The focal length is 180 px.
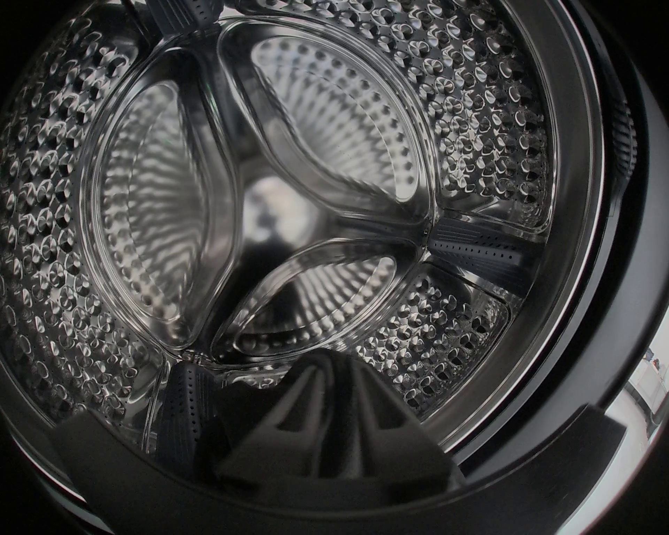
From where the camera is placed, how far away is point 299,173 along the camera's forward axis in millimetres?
161

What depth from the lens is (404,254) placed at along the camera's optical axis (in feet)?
0.958

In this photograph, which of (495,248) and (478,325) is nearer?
(495,248)

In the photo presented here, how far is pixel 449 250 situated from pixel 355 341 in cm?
20.7

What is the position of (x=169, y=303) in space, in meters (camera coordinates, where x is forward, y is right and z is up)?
(0.174, -0.203, -0.046)

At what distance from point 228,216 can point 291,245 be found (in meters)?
0.070

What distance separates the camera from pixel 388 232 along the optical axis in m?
0.248

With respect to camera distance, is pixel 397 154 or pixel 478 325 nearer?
pixel 478 325

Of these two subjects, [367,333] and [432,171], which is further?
[367,333]

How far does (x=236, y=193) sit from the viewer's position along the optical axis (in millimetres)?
147

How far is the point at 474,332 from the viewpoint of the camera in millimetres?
191

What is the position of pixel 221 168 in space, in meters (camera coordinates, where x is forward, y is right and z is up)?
(0.134, -0.101, 0.089)

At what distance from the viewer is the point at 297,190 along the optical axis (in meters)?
0.167

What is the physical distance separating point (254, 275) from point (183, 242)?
84 mm

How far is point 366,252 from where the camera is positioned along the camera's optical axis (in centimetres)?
25.1

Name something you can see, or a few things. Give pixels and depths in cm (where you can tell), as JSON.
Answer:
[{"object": "bunched black garment", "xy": [328, 425]}, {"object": "bare steel drum", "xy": [279, 208], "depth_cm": 16.7}]

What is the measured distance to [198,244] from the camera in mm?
156

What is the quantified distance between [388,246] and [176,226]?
270mm
